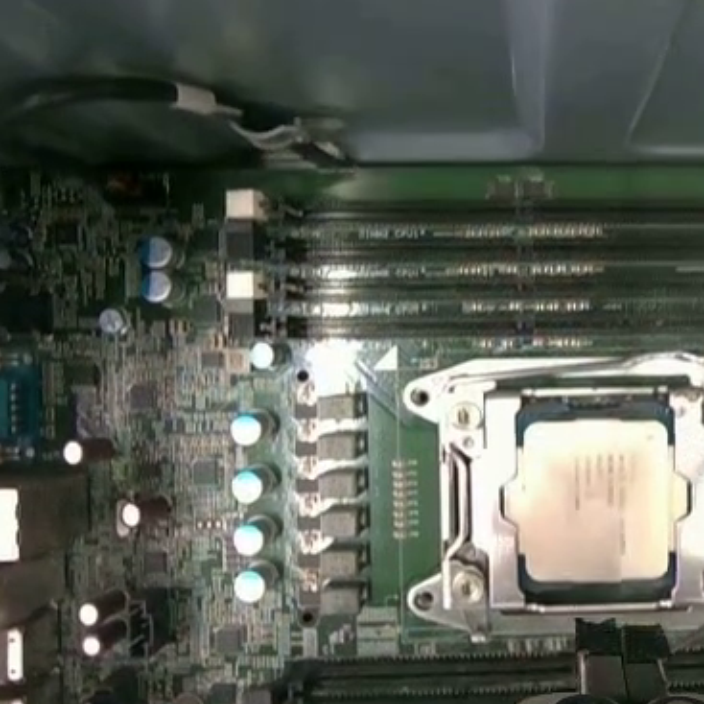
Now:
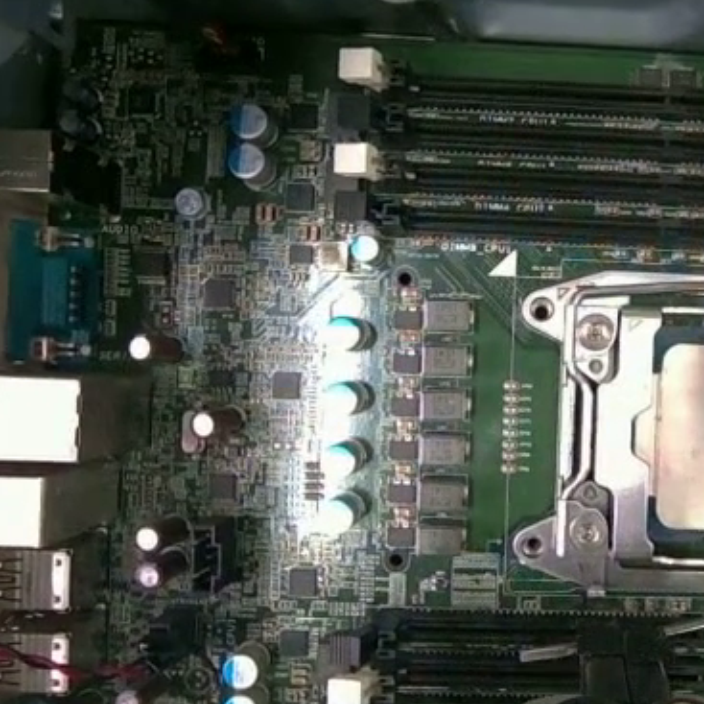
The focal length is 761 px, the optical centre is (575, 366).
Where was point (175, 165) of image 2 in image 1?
[98, 289]
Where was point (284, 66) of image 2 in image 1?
[188, 197]
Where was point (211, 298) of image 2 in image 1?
[136, 401]
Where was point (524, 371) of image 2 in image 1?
[409, 450]
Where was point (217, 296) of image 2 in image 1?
[141, 399]
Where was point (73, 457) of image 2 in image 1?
[15, 555]
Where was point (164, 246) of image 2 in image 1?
[92, 359]
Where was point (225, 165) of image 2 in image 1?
[139, 289]
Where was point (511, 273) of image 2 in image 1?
[393, 366]
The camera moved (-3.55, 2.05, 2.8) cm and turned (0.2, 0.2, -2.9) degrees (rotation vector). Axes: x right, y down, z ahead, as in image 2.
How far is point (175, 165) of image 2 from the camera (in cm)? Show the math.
Same point in image 1: (98, 289)
Lens distortion: small
Corrected for the turn = (98, 289) rotated by (-0.2, -0.2, 2.9) degrees = (99, 267)
Shift in y = 267 - 165 = 102 px
Pixels from centre = 267 - 366 = -99 px
Depth = (focal length * move down - pixels from centre * move ahead) / shift = (761 * 2.05 - (-99) * 2.8) / 102 = (1560.05 - (-277.2)) / 102 = 1837.25 / 102 = 18.0 cm
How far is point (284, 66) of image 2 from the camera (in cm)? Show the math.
Same point in image 1: (188, 197)
Lens distortion: small
Corrected for the turn = (188, 197) rotated by (-0.2, -0.2, 2.9) degrees = (194, 180)
Shift in y = 180 - 66 = 114 px
Pixels from centre = 180 - 366 = -186 px
Depth = (focal length * move down - pixels from centre * move ahead) / shift = (761 * 2.05 - (-186) * 2.8) / 114 = (1560.05 - (-520.8)) / 114 = 2080.85 / 114 = 18.3 cm
